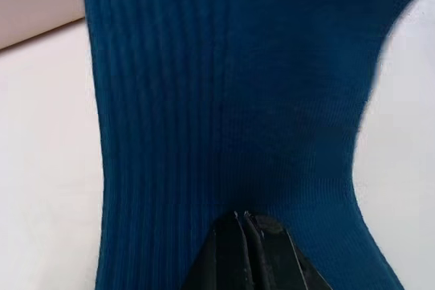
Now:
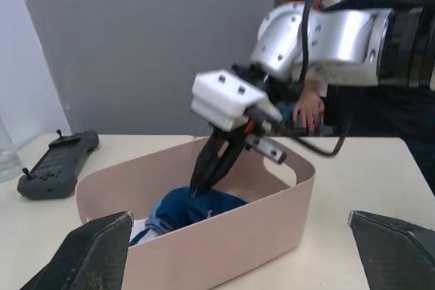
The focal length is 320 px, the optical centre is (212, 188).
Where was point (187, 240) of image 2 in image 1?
out of view
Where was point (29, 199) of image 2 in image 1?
out of view
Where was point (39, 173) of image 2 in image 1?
out of view
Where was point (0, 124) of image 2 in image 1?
out of view
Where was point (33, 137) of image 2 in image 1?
out of view
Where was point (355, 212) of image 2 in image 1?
on the gripper
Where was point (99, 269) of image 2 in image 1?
on the gripper
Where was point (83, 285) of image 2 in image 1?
on the gripper
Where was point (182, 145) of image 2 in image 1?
out of view
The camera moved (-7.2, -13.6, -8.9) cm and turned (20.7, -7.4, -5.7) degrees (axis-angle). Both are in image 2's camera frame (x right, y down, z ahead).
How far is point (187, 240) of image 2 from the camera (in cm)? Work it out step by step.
Same point in image 1: out of view, so can't triangulate
Depth: about 28.3 cm
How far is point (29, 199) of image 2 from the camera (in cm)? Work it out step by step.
Same point in image 1: out of view, so can't triangulate
Depth: about 53.4 cm
